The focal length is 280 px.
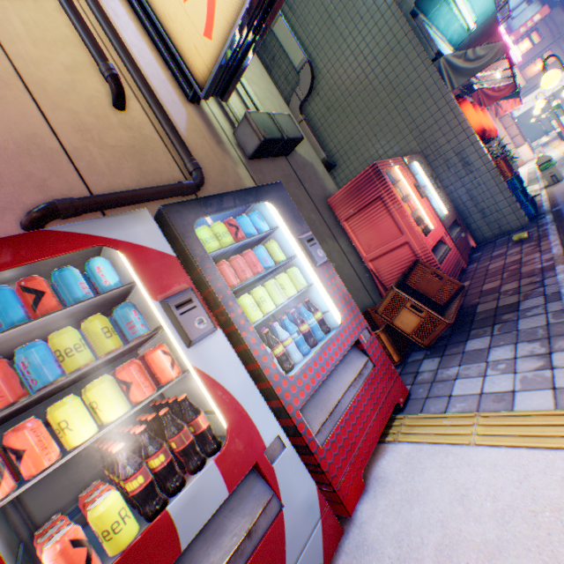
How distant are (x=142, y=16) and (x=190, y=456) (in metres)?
4.63

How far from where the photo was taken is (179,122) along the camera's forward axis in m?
3.18

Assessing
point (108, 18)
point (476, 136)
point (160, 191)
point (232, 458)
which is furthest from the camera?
point (476, 136)

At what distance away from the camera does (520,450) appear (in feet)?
4.70

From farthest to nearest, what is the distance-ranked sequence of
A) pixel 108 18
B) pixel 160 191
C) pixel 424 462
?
pixel 108 18 > pixel 160 191 > pixel 424 462

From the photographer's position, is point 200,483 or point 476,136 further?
point 476,136

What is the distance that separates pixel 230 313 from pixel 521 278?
3420 millimetres

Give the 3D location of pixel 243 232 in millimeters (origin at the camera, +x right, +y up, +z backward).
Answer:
(-291, 378, -2143)

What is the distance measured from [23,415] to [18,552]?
1.92 ft

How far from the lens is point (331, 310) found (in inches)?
87.7

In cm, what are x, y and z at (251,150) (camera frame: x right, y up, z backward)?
(-39, 168, -359)

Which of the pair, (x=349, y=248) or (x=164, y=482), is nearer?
(x=164, y=482)

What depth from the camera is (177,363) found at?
146cm

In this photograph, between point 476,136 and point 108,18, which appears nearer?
point 108,18

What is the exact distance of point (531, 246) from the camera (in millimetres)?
3893

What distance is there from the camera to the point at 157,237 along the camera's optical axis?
1490 millimetres

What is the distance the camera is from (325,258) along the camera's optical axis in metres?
2.29

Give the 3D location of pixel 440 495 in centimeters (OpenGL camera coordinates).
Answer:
(81, -110, -145)

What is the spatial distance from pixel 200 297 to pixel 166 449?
2.36 feet

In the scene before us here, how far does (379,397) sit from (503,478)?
32.3 inches

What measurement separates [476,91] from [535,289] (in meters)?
8.62

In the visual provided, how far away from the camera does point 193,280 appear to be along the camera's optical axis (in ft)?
5.43

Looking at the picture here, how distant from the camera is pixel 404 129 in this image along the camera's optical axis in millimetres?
5441
